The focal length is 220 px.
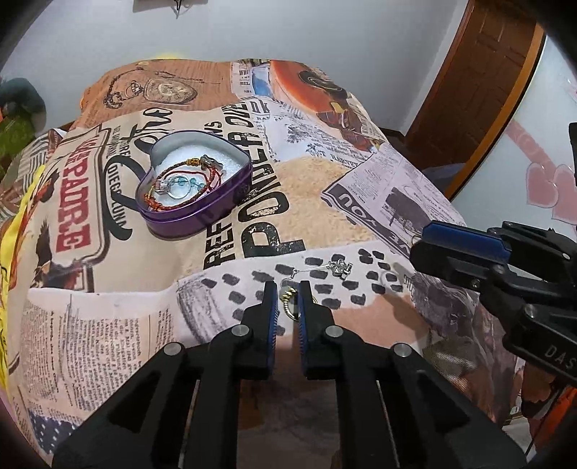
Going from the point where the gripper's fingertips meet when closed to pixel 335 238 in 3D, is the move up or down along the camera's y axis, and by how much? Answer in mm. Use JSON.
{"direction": "up", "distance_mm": 30}

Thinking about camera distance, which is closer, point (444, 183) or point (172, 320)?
point (172, 320)

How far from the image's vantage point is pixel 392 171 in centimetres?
30.4

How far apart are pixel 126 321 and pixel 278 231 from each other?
0.414 ft

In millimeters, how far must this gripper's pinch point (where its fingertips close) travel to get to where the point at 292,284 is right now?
5

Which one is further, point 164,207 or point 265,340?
point 164,207

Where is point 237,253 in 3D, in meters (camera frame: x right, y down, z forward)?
(-0.033, 0.013, 0.139)

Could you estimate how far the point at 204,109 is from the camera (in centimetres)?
35.0

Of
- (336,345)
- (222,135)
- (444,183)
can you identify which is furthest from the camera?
(444,183)

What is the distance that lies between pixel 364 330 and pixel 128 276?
0.168 metres

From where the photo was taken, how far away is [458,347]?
101mm

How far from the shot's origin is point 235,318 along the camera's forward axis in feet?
0.366

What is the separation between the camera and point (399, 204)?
0.251 metres

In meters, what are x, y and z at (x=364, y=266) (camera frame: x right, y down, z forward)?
(0.054, 0.025, 0.151)

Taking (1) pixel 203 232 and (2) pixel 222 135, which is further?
(2) pixel 222 135

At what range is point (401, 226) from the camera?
0.729 feet

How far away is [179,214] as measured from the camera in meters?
0.149

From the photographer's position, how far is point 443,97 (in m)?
1.313

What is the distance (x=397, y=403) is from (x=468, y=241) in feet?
0.318

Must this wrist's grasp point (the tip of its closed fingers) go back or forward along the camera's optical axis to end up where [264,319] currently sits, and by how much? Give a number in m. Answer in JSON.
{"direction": "back", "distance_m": 0.043}

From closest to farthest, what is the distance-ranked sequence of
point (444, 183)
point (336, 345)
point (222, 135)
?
point (336, 345)
point (222, 135)
point (444, 183)

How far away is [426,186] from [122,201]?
42.0cm

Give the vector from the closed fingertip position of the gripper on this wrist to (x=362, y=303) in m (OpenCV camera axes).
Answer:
(0.047, 0.011, 0.001)

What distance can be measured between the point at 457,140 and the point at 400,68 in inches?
29.89

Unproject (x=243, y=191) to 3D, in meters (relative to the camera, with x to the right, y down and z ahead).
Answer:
(-0.040, -0.036, 0.188)

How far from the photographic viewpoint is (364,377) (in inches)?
2.15

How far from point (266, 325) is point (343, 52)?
1676 mm
